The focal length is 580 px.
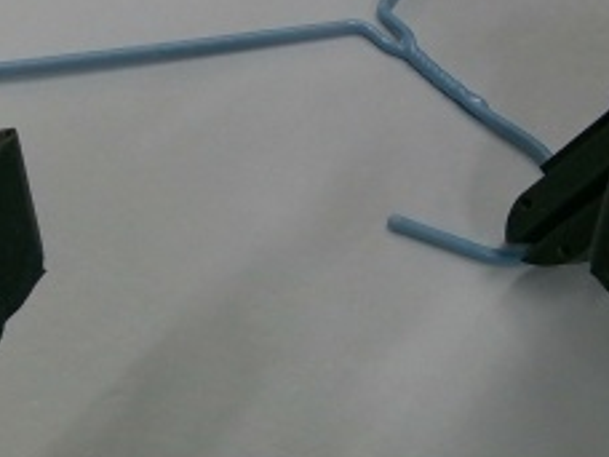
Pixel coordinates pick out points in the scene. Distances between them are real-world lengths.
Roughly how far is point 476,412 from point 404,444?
0.021 metres

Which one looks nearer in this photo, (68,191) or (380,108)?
(68,191)

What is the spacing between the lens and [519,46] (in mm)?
212

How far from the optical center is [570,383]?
0.513ft

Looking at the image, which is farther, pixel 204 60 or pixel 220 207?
pixel 204 60

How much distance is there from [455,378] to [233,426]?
0.058 meters

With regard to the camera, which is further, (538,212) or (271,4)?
(271,4)

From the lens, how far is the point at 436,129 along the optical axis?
19.0 centimetres

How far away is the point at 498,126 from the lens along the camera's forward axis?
192mm

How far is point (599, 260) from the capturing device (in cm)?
9.0

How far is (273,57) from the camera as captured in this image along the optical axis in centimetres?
19.6

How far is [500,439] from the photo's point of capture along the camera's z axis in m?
0.147

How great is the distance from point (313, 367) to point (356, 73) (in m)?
0.101

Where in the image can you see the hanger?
[158, 49]

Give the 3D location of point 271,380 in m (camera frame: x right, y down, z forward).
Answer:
(-0.009, 0.038, 0.146)

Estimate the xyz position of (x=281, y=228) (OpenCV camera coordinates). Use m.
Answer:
(-0.007, 0.000, 0.166)

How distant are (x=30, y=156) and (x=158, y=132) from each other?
0.038 metres

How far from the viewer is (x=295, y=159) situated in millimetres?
178
